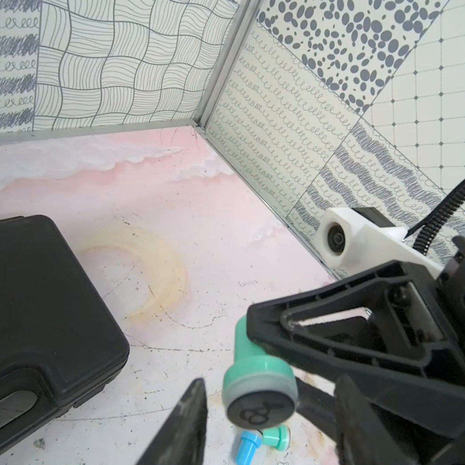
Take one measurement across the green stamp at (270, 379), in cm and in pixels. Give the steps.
Real span ≈ 2.4 cm
Opposite edges: (228, 369), (296, 385)
Span in the image = √((296 - 228)² + (385 - 369)²) = 70 px
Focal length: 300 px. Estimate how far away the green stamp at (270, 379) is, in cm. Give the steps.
Distance = focal length × real span / span in the image = 300 × 2.4 / 70 = 10.3 cm
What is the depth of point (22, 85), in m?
0.444
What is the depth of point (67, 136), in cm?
53.4
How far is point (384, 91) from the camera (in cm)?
58.2
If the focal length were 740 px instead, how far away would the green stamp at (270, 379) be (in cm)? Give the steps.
Distance = focal length × real span / span in the image = 740 × 2.4 / 70 = 25.4 cm
